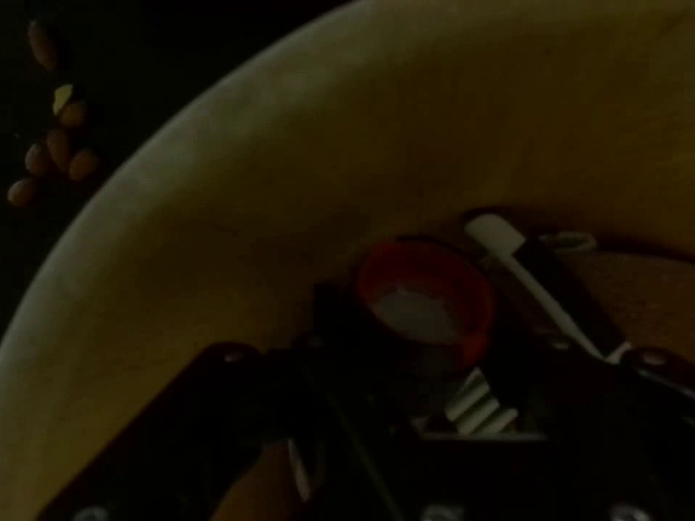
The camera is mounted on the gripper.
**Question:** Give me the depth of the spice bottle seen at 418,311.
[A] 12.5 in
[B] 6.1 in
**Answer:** B

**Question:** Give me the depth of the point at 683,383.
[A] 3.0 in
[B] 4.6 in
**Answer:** B

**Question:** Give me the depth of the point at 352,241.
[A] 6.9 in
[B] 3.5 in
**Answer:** A

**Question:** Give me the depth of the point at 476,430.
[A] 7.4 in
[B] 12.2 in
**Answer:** A

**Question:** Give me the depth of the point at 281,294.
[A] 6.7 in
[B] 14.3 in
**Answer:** A

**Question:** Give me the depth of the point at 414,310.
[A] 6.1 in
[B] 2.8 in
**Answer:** A

